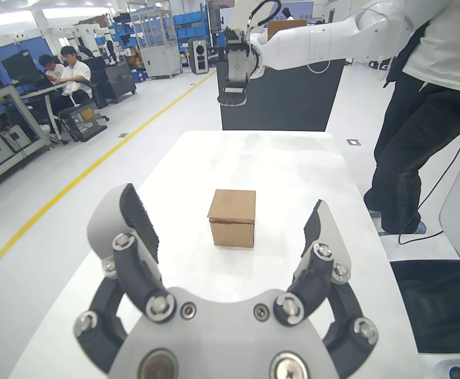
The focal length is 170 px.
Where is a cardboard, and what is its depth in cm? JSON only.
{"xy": [232, 211], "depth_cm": 30.2}
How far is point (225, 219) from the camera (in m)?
0.296
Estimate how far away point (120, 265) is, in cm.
7.1
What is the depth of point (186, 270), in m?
0.321
